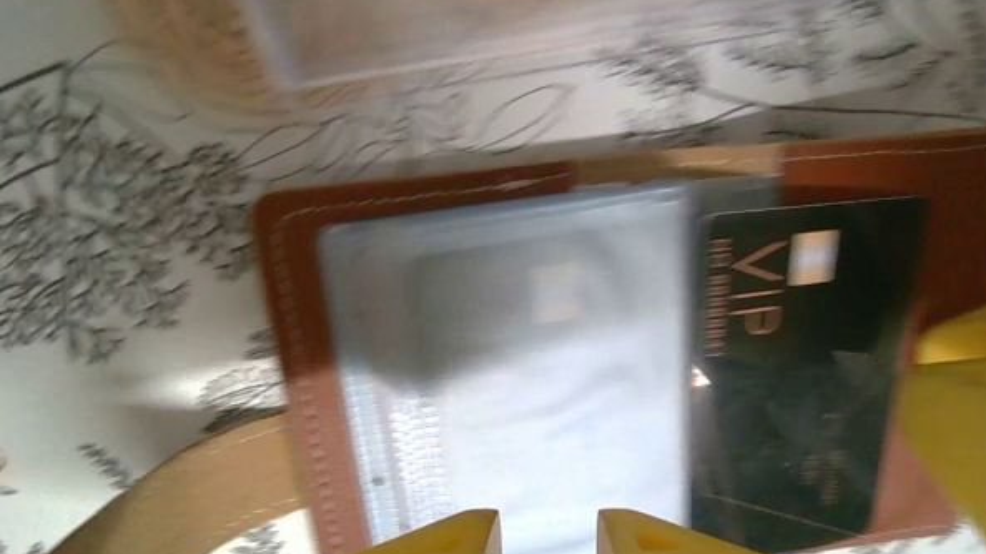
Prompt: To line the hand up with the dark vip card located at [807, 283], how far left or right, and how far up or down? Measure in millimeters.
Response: right 53, up 18

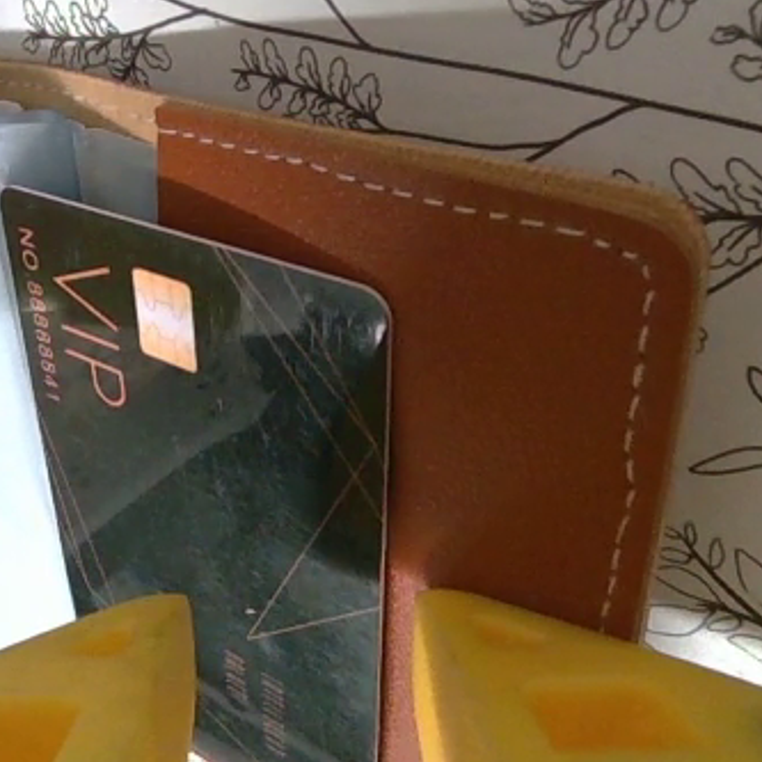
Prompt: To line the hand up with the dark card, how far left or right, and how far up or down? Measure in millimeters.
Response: left 10, up 21

